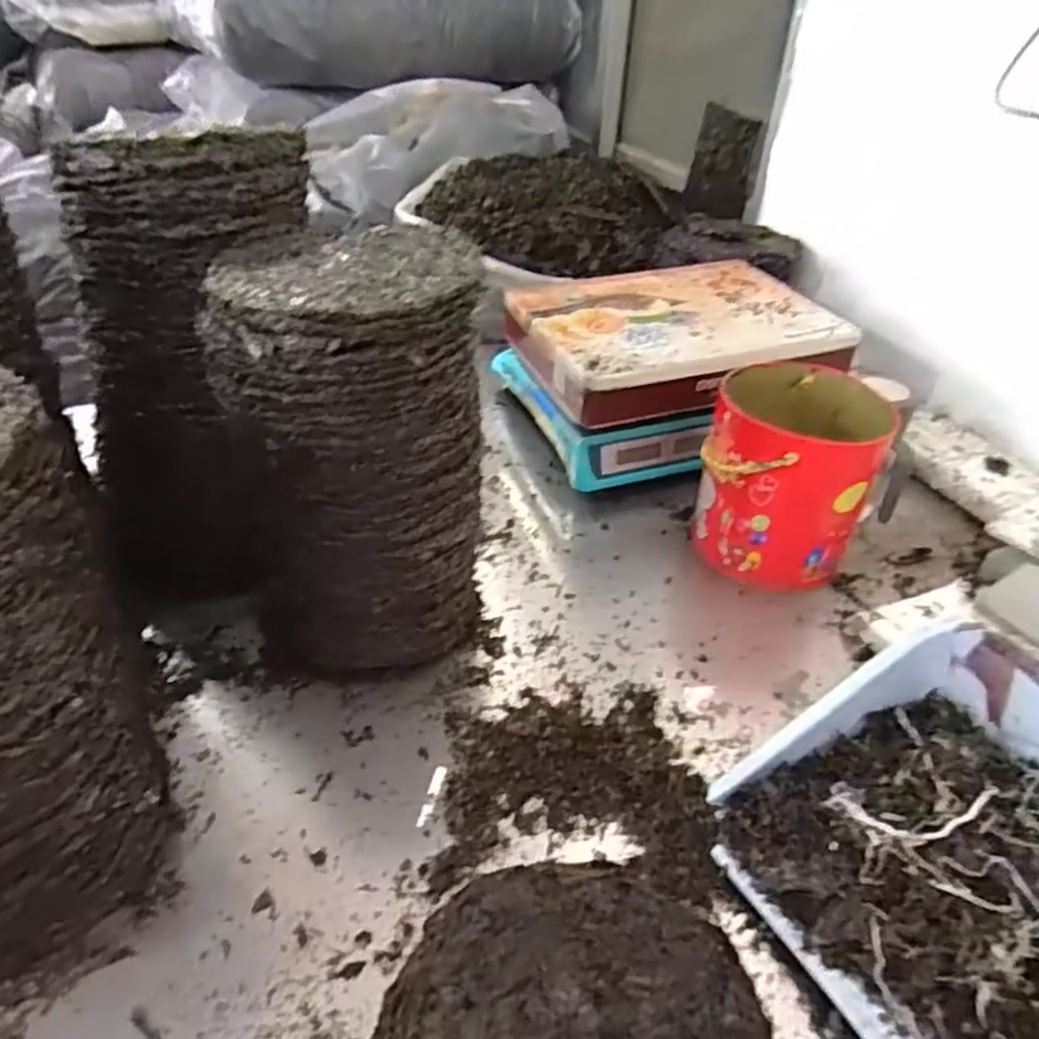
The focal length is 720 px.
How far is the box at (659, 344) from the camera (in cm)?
93.3
